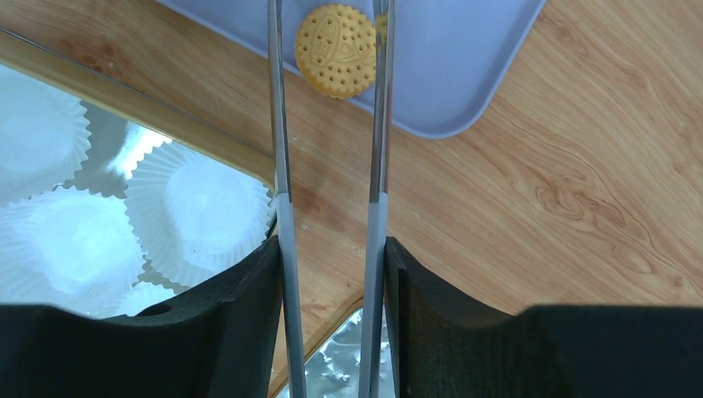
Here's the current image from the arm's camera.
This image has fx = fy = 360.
1. If the paper liner at (45, 144) were exchanged with the cookie at (335, 37), would the paper liner at (45, 144) have to travel leftward in the camera's view? Answer in JSON.
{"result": "no"}
2. Poking the paper liner at (45, 144) so it drifts toward the cookie at (335, 37): left or right side, as the camera sees it? Answer in JSON.
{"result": "left"}
3. For a grab at the centre of this view, which way would the grab be too far relative to the lilac tray at (460, 36), right or left? Answer in JSON.
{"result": "left"}
4. In the picture, is moving to the lilac tray at (460, 36) from the centre a move away from or towards the left edge? Answer in JSON.
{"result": "away from"}
